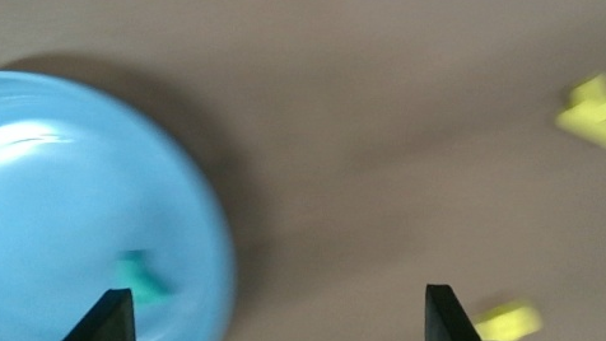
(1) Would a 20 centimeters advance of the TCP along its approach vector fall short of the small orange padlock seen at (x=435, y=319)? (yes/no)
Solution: not in view
(2) Where in the image can you see a blue plate?
Solution: (x=15, y=219)
